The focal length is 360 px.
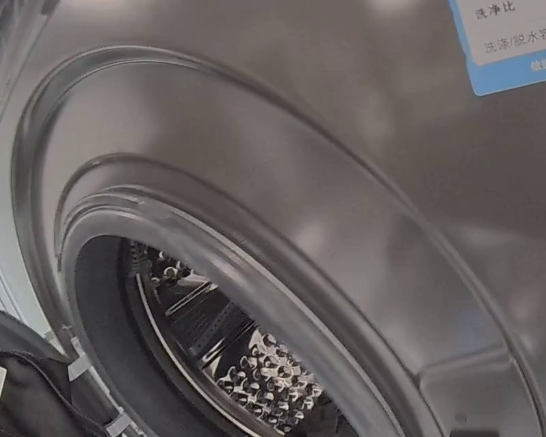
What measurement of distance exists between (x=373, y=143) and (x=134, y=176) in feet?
0.427

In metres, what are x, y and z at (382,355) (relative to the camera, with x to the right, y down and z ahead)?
(0.041, 0.054, 0.129)

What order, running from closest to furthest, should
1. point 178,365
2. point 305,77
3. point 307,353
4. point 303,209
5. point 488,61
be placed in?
point 488,61
point 305,77
point 303,209
point 307,353
point 178,365

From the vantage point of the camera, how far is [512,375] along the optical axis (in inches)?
3.57

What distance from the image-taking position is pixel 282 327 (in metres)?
0.146

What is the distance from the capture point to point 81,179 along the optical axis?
22.1 cm

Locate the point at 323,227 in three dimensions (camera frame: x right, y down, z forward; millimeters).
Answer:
(17, 3, 121)

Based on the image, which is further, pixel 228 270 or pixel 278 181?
pixel 228 270

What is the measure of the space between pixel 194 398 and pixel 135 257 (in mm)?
179

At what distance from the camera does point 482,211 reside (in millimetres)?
80

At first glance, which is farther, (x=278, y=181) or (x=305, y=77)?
(x=278, y=181)

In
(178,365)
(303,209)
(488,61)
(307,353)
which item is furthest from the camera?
(178,365)

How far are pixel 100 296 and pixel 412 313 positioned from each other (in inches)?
11.50

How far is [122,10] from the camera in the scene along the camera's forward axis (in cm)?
13.6

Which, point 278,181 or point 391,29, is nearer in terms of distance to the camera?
point 391,29

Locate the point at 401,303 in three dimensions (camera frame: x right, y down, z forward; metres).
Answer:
(0.042, 0.028, 0.112)

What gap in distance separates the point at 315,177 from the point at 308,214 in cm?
1.5

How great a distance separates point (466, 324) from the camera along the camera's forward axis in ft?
0.318

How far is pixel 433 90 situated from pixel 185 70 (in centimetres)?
8.8

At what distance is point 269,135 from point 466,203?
0.065 metres

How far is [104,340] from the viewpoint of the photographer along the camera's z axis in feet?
1.092

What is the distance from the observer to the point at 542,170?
67mm

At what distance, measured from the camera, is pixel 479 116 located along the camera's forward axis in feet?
0.241
